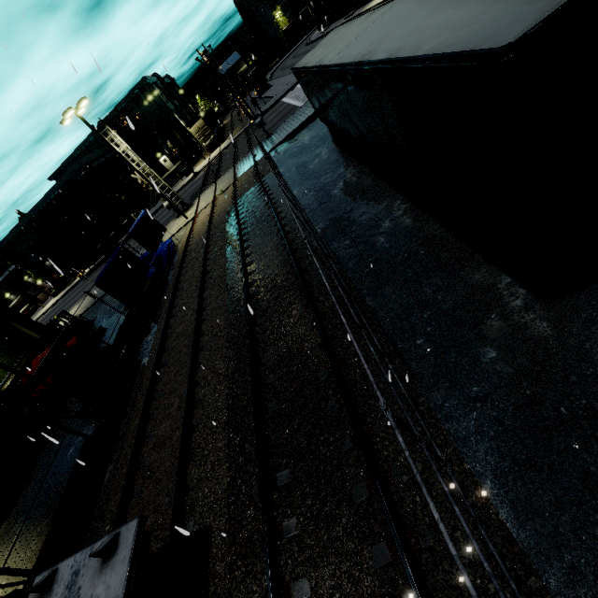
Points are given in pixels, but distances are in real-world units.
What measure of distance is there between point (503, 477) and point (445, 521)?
3.07 feet

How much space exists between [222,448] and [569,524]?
20.1 feet

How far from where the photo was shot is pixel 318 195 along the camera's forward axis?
12.8 m

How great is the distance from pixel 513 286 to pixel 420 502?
4144 mm

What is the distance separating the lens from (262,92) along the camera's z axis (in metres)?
59.7

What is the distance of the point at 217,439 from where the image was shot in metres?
7.26

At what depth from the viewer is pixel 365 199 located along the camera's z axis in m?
10.9

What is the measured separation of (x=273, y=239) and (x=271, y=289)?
3163mm

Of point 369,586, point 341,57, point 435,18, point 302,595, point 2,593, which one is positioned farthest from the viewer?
point 2,593

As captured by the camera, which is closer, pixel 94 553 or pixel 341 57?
pixel 94 553

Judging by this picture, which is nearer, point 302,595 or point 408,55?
point 302,595

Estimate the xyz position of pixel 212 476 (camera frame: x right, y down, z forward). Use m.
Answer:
(-1.92, 3.92, 6.62)

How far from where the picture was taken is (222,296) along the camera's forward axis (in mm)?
12094

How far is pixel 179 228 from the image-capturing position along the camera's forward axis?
25.3m

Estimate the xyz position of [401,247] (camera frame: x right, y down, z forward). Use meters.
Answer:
(2.79, -1.42, 8.16)

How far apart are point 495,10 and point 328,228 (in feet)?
24.1

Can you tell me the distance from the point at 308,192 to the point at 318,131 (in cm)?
908

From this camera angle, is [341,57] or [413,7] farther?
[341,57]

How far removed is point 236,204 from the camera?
18.8 meters

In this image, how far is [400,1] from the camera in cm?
803

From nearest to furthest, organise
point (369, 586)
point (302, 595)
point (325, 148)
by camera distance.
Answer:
point (369, 586) < point (302, 595) < point (325, 148)

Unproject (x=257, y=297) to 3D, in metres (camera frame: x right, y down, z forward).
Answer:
(-1.42, -0.05, 10.18)

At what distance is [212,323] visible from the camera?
11023 millimetres
